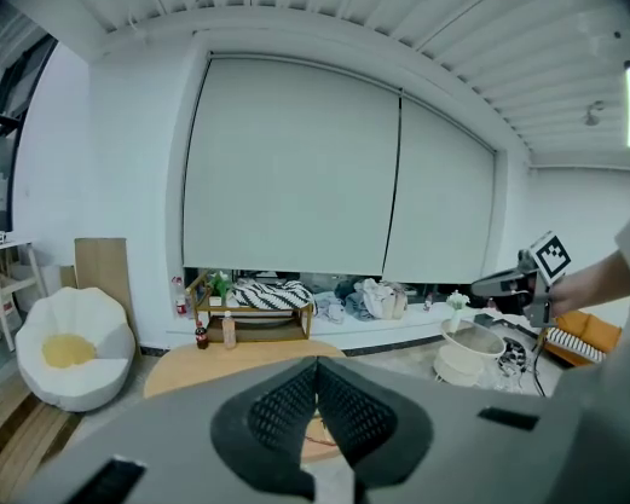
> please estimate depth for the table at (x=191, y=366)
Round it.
0.69 m
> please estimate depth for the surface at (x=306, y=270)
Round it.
1.52 m
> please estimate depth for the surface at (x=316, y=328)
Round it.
1.42 m
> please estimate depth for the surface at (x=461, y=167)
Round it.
1.74 m
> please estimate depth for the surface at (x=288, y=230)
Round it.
1.43 m
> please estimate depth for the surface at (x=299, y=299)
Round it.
1.02 m
